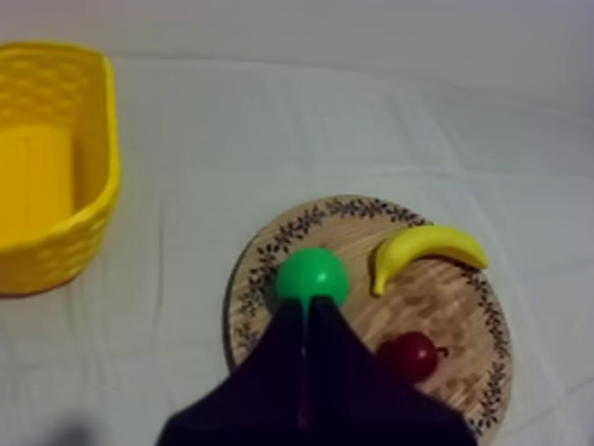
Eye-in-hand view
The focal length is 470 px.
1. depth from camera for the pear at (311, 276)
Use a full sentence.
The estimated depth of the pear at (311, 276) from the camera is 40.9 centimeters.
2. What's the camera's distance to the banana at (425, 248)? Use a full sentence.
From the viewpoint of this photo, the banana at (425, 248) is 50.9 centimeters away.
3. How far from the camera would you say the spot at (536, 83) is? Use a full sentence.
The spot at (536, 83) lies at roughly 86.4 centimeters from the camera.
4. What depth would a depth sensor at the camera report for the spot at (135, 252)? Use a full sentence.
The distance between the lens and the spot at (135, 252) is 43.9 centimeters.
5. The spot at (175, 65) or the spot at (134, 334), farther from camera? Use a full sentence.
Given the spot at (175, 65) and the spot at (134, 334), the farther one from the lens is the spot at (175, 65).
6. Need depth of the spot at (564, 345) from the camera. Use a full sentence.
From where the picture was taken, the spot at (564, 345) is about 52.9 centimeters away.
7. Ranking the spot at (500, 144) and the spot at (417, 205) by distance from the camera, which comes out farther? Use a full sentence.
Between the spot at (500, 144) and the spot at (417, 205), the one lying at greater depth is the spot at (500, 144).
